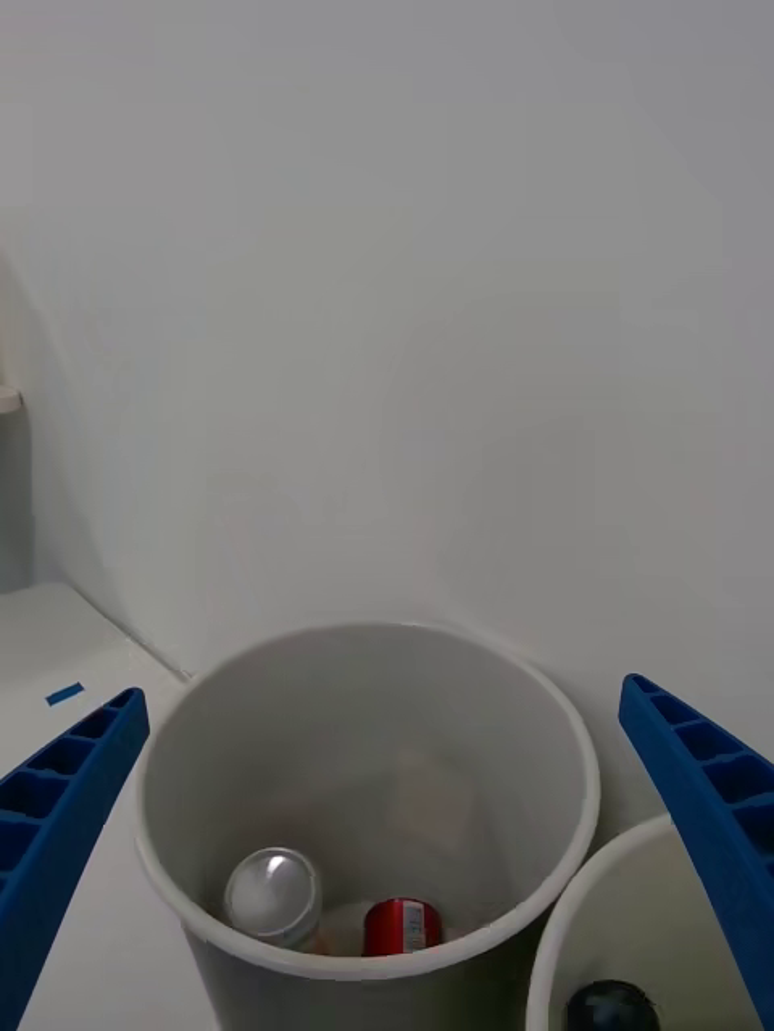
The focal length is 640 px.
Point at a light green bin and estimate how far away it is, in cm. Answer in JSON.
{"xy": [644, 902], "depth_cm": 23.9}
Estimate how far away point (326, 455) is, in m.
0.426
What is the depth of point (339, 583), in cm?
45.2
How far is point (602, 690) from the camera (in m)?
0.319
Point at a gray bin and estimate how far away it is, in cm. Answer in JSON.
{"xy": [371, 759], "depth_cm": 40.2}
